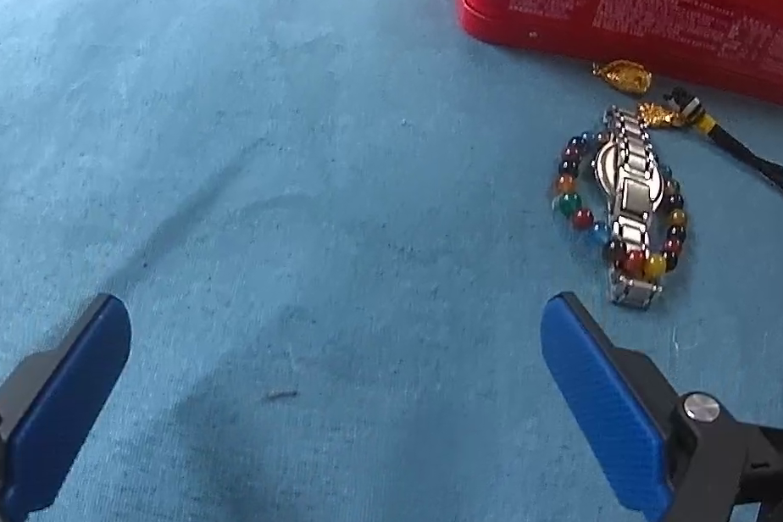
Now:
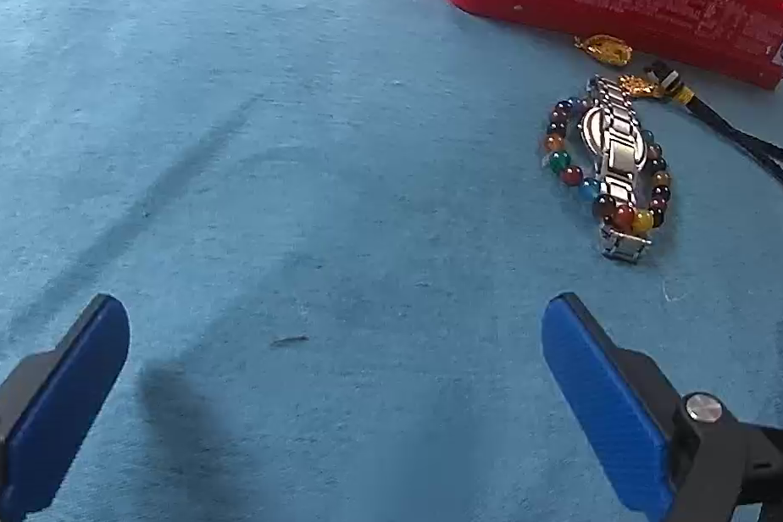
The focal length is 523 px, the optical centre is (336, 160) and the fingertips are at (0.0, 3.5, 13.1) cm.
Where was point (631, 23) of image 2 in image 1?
[652, 47]
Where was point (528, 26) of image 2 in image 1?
[544, 54]
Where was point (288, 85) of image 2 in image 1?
[292, 127]
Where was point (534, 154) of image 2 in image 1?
[544, 197]
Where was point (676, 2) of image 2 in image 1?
[698, 23]
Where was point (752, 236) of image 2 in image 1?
[772, 273]
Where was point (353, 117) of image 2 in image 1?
[357, 161]
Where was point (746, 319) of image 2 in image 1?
[757, 366]
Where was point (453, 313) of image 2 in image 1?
[450, 367]
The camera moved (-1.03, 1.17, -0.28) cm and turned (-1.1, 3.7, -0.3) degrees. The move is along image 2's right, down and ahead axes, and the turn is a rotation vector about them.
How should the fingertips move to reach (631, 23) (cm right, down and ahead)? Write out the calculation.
Match in image 1: (652, 47)
Lens distortion: too large to triangulate
Estimated depth ≈ 23.5 cm
Right of the camera ≈ 15.4 cm
Down from the camera ≈ -7.2 cm
From the fingertips = (right, down, depth) − fingertips = (15.4, -7.2, 23.5) − (0.0, 3.5, 13.1) = (15.4, -10.7, 10.4) cm
If I closed now, would that point be between the fingertips? no
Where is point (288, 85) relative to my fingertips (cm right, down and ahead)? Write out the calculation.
Match in image 1: (292, 127)
Lens distortion: small
Without the rotation = (292, 127) rotated by (1.1, -3.7, 0.3) degrees = (258, 116)
Parallax in y = 116 − 85 = 31 px
Pixels from centre = 116 − 160 = -44 px
Depth = (focal length × move down − pixels from centre × move ahead) ÷ parallax = (523 × 1.17 − (-44) × (-0.28)) ÷ 31 = (611.91 − 12.32) ÷ 31 = 599.59 ÷ 31 = 19.3 cm
Right of the camera = (x − centre x) × depth ÷ focal length = (288 − 336) × 19.3 ÷ 523 = -1.8 cm
Down from the camera = (y − centre y) × depth ÷ focal length = (85 − 160) × 19.3 ÷ 523 = -2.8 cm
From the fingertips = (right, down, depth) − fingertips = (-1.8, -2.8, 19.3) − (0.0, 3.5, 13.1) = (-1.8, -6.3, 6.2) cm
If I closed now, would that point be between the fingertips? no
